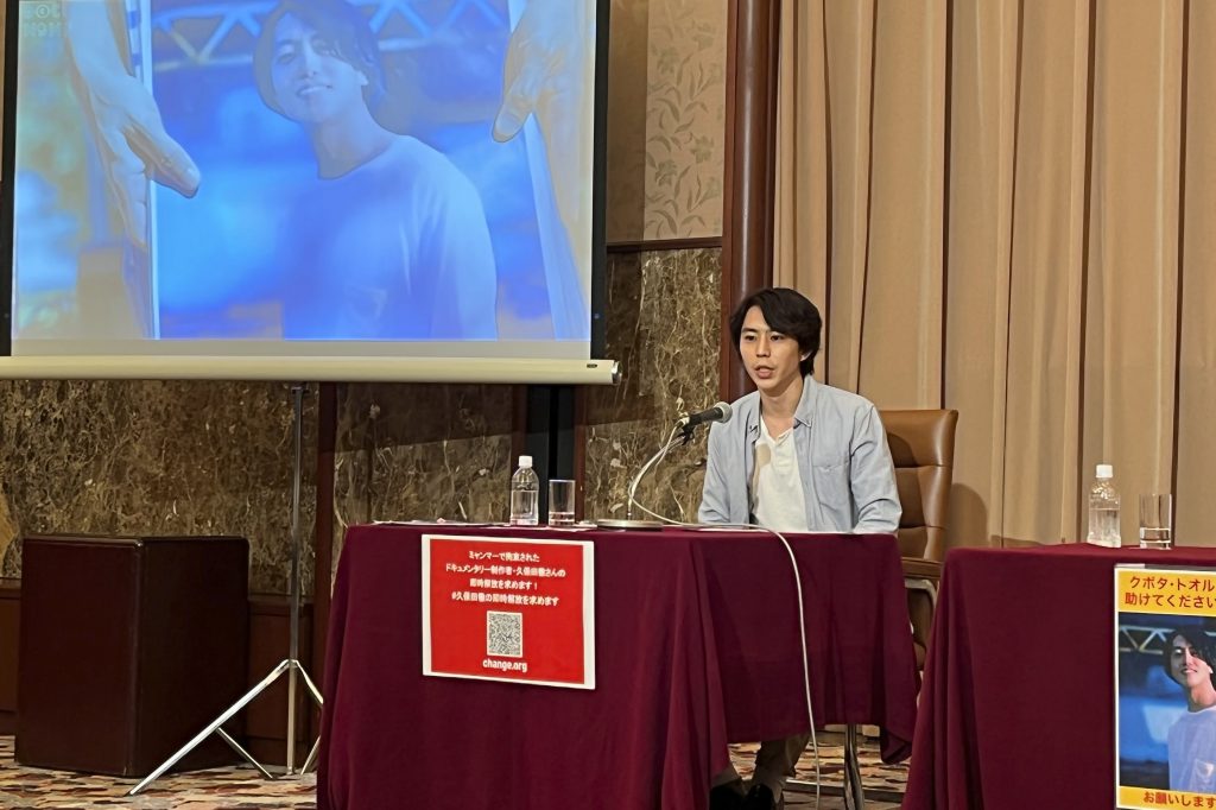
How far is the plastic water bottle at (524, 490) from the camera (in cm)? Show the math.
Endpoints: (524, 454), (524, 525)
True size ≈ 14.3 cm
Apparent size = 525 - 454 = 71 px
Focal length ≈ 2910 px
Distance = focal length × true size / apparent size = 2910 × 14.3 / 71 = 586.1 cm
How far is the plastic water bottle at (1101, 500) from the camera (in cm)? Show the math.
Endpoints: (1104, 463), (1104, 547)
True size ≈ 14.5 cm
Apparent size = 547 - 463 = 84 px
Distance = focal length × true size / apparent size = 2910 × 14.5 / 84 = 502.3 cm
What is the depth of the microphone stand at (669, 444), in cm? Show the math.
Endpoints: (694, 414), (603, 527)
True size ≈ 28.1 cm
Apparent size = √((694 - 603)² + (527 - 414)²) = 145 px
Distance = focal length × true size / apparent size = 2910 × 28.1 / 145 = 563.9 cm
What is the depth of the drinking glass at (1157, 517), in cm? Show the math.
Endpoints: (1156, 493), (1155, 548)
True size ≈ 9.5 cm
Apparent size = √((1156 - 1155)² + (548 - 493)²) = 55 px
Distance = focal length × true size / apparent size = 2910 × 9.5 / 55 = 502.6 cm
